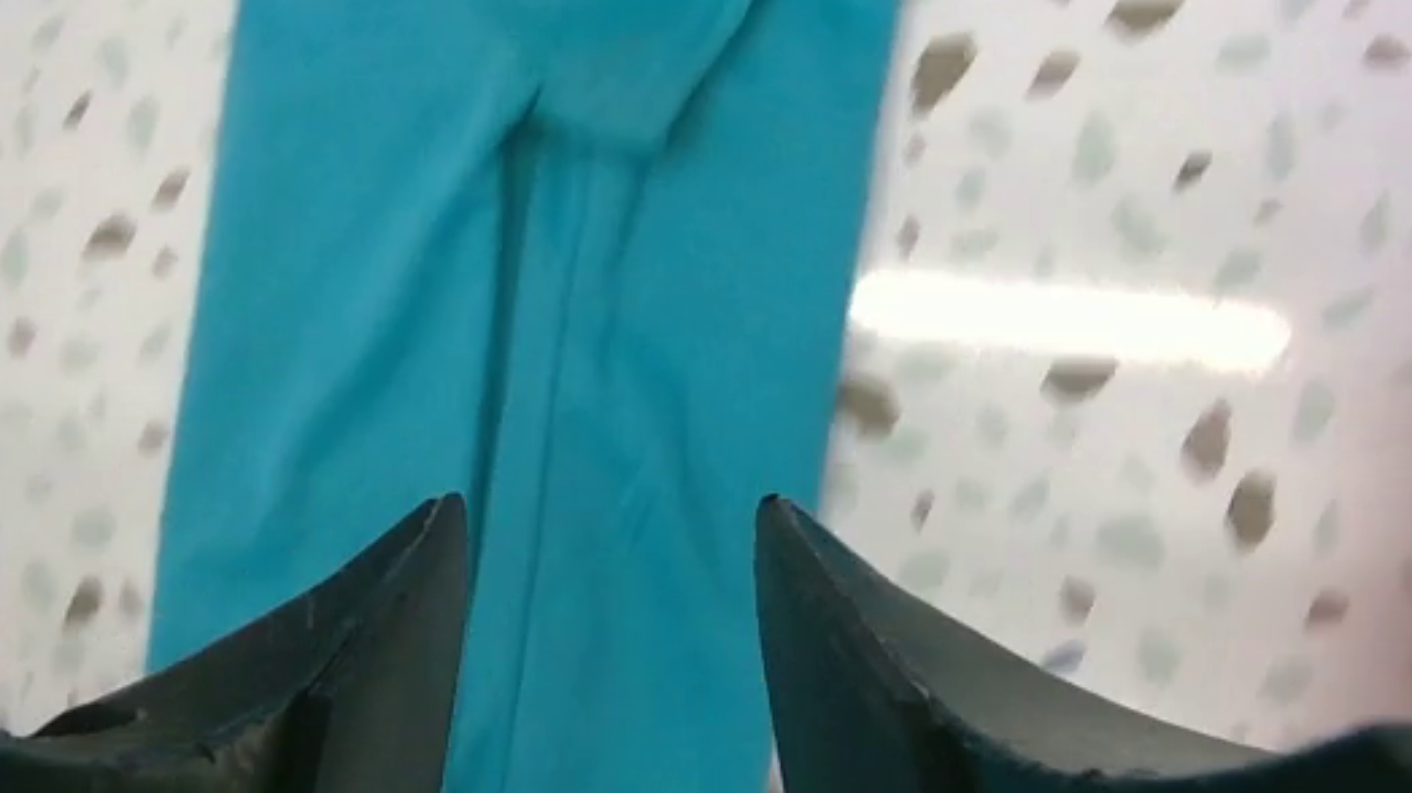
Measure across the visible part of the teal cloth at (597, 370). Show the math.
Real size ≈ 21.5 cm
Edges: (198, 314), (829, 403)
Size in pixels = sqrt((829 - 198)^2 + (403 - 314)^2) = 637 px
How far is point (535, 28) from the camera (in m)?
0.330
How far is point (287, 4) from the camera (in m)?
0.353
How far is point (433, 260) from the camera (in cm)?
33.9
